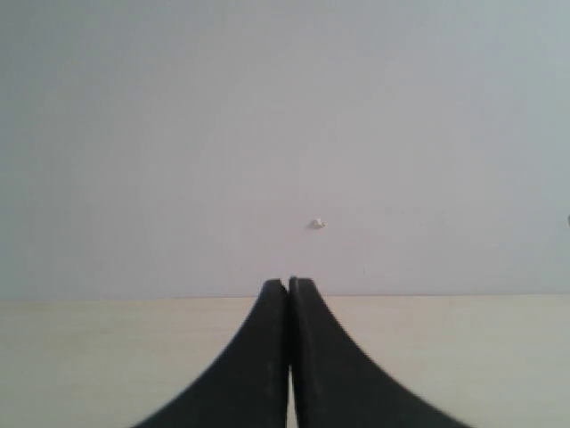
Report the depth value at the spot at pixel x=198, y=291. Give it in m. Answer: 0.728 m.
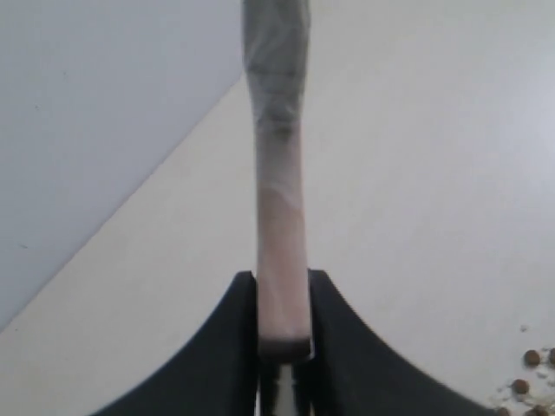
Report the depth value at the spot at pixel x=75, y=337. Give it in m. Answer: 0.351 m.
